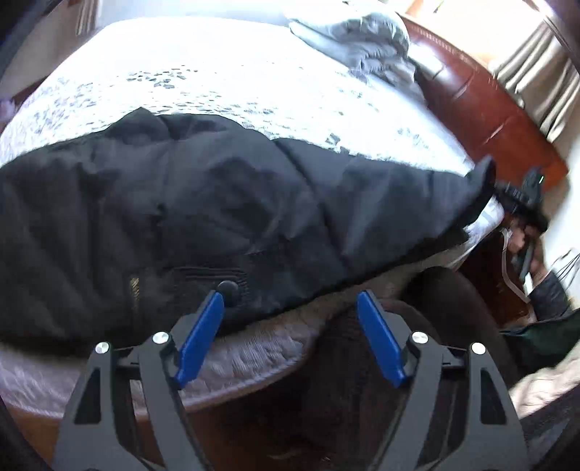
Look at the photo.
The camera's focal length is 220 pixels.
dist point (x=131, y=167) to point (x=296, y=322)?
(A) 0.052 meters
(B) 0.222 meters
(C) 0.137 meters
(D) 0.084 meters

(B)

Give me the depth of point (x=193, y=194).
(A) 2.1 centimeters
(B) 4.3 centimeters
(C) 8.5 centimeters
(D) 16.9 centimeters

(D)

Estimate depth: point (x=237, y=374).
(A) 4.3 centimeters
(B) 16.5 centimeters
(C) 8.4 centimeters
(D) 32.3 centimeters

(B)

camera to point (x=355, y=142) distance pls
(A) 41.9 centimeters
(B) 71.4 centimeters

(A)

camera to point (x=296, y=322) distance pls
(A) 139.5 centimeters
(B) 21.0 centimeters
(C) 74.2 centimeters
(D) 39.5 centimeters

(B)

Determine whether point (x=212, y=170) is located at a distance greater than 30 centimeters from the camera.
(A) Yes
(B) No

(B)

